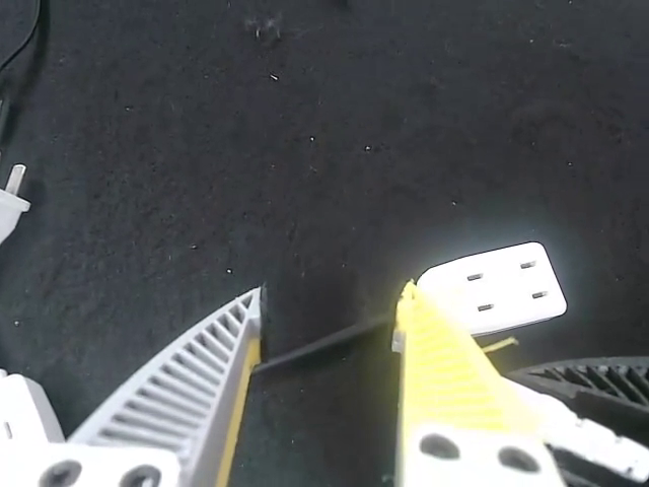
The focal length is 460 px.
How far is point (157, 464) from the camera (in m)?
0.067
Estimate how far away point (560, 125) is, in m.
0.229
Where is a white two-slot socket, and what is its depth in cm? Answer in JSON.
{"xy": [499, 289], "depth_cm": 17.3}
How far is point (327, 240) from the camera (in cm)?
19.6
